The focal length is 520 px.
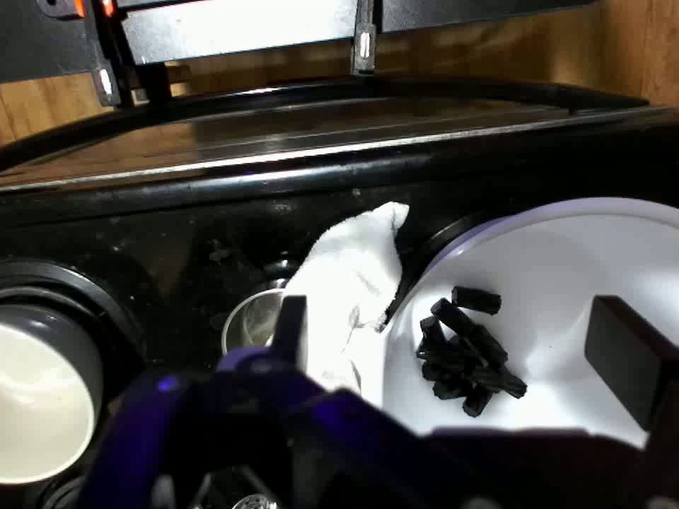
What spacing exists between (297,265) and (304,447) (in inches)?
15.23

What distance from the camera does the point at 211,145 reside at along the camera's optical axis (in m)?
0.489

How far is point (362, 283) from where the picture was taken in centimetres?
43.8

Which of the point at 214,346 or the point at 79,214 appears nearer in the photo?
the point at 79,214

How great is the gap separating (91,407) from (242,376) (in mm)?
372

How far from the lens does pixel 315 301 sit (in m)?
0.435

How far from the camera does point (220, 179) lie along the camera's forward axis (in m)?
0.445

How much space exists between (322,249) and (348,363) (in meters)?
0.103

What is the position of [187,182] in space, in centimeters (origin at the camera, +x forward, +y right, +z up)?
(44.7, -13.0, 6.2)

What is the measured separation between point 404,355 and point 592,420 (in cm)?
19.0

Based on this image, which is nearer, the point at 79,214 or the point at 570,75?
the point at 79,214

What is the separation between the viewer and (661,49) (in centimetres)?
143.4

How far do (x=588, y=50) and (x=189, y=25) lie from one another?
134.6 centimetres

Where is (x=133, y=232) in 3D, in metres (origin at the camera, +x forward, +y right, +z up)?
(0.465, -0.183, 0.020)

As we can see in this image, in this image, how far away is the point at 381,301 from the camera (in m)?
0.445

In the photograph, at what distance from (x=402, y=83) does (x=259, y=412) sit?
1.466 feet

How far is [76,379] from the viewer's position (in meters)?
0.422

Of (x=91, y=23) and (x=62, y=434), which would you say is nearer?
(x=91, y=23)

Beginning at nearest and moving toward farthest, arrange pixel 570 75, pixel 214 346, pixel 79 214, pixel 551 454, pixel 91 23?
pixel 551 454, pixel 91 23, pixel 79 214, pixel 214 346, pixel 570 75

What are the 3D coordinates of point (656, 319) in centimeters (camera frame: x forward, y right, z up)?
(43.5, 26.9, -5.5)

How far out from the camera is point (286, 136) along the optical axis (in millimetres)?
498

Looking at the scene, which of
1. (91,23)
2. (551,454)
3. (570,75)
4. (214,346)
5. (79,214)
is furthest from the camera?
(570,75)

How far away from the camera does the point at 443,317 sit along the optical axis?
478 millimetres
